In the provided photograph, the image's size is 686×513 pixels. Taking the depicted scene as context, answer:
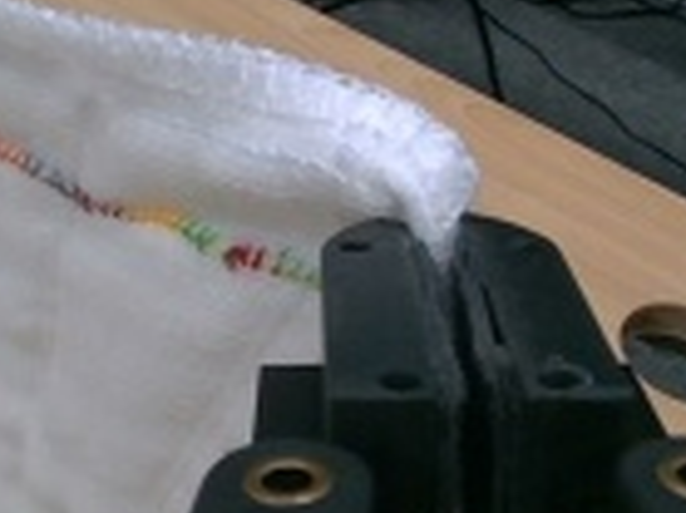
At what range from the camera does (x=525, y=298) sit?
89 mm

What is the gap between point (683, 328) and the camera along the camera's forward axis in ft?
1.362

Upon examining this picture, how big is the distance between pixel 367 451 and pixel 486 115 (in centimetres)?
42.2

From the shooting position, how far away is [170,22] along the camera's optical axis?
509 millimetres

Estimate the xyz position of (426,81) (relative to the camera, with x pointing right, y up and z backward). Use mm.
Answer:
(39, 82, -500)

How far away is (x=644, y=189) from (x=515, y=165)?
0.056 m

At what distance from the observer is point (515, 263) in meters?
0.096

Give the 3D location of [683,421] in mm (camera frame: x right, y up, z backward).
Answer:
(116, -56, -368)

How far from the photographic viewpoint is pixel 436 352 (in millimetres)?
82

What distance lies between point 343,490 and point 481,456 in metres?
0.019

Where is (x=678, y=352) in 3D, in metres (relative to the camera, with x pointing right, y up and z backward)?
(0.128, -0.037, -0.409)

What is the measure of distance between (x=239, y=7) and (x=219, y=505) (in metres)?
0.483

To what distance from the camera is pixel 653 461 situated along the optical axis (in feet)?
0.232

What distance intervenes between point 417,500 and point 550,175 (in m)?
0.395

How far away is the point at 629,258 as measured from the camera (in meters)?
0.427

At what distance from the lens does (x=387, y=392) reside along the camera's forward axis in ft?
0.247

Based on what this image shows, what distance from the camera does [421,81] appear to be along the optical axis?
50.0cm
